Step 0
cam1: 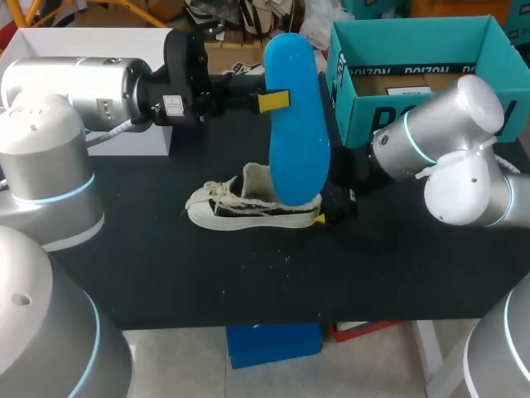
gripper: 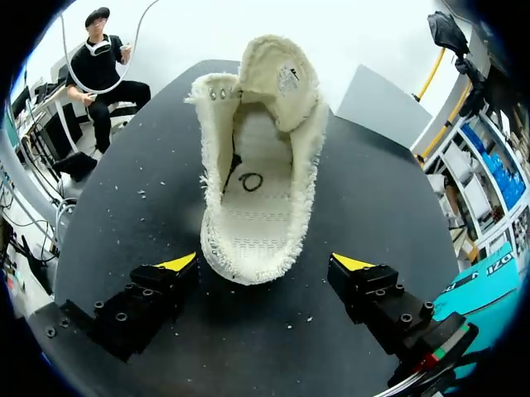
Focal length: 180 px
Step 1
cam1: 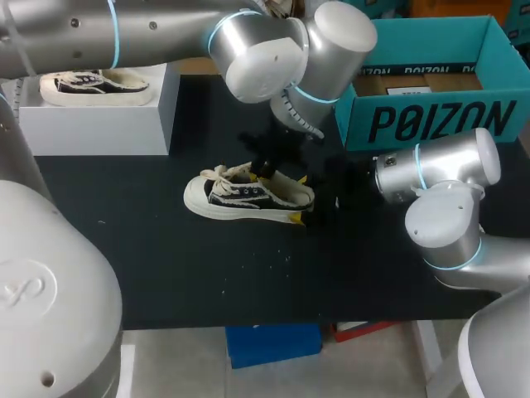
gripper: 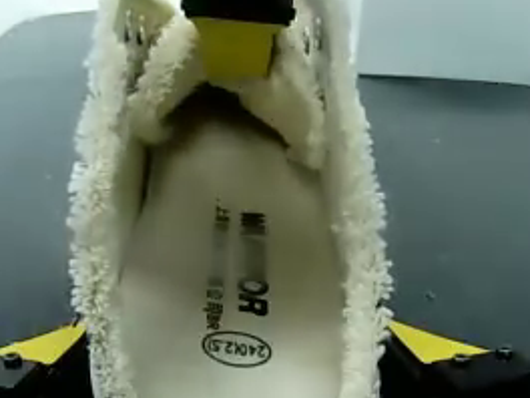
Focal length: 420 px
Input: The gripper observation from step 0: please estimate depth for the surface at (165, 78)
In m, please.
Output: 1.152 m
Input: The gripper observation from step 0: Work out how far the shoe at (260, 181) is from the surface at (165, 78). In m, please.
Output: 1.730 m
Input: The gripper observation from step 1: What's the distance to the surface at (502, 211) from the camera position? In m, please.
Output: 0.207 m
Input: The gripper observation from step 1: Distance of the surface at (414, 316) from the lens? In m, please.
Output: 0.148 m
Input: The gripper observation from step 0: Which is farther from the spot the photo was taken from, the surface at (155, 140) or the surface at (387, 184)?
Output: the surface at (387, 184)
